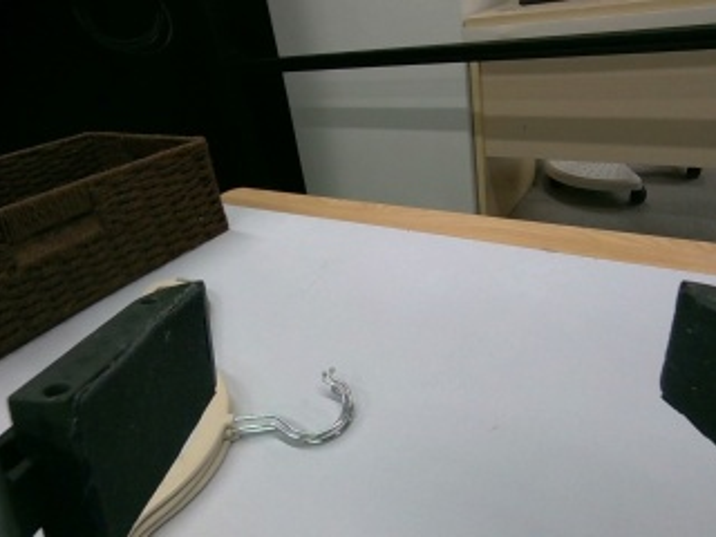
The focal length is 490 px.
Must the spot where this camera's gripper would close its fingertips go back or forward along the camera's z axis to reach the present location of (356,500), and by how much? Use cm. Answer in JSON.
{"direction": "forward", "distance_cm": 15.9}

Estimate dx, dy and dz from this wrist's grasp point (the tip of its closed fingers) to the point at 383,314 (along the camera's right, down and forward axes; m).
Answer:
(0.006, 0.031, 0.307)

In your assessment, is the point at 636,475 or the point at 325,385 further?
the point at 325,385

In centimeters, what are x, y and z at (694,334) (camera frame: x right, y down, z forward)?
(6.1, 1.2, 8.3)

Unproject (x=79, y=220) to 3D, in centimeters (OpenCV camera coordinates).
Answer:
(-26.9, -4.7, 48.8)

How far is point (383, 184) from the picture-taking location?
1778 millimetres

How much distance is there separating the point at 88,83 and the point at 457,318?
1.12 m

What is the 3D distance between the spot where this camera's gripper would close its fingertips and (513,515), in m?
0.19

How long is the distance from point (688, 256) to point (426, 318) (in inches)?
10.29

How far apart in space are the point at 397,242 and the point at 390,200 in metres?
1.30

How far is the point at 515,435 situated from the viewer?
28.7 cm

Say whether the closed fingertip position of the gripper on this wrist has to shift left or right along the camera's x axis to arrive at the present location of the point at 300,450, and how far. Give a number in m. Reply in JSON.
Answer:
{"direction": "left", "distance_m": 0.052}

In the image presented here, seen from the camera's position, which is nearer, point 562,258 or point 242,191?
point 562,258

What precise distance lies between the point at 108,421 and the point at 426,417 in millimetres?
267

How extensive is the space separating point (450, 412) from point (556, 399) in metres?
0.07

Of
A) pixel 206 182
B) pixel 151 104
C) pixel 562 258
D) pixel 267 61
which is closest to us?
pixel 562 258

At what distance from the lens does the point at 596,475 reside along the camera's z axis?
9.98 inches

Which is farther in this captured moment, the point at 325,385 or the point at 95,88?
the point at 95,88

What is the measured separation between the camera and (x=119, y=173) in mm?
510

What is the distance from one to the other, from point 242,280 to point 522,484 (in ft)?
1.13

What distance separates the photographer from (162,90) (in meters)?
1.29

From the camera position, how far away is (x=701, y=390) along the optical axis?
8.2 cm

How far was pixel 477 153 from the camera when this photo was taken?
1.56m

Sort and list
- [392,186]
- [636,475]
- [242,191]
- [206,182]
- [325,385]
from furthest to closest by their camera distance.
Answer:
[392,186], [242,191], [206,182], [325,385], [636,475]

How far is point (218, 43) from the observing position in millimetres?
1391

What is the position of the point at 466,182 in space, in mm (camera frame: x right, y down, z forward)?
(367, -289, 1614)

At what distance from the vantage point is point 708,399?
81 millimetres
